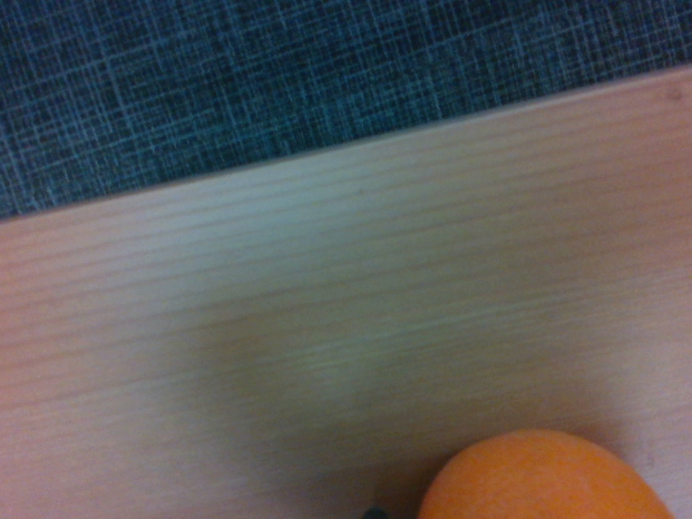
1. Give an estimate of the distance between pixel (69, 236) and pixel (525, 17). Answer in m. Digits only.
0.459
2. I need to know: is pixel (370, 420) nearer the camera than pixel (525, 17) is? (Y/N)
Y.
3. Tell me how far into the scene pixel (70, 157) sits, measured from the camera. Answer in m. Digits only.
0.523
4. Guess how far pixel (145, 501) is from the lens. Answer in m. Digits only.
0.138
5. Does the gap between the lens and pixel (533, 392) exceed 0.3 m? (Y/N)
N.
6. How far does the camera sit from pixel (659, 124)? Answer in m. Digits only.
0.127
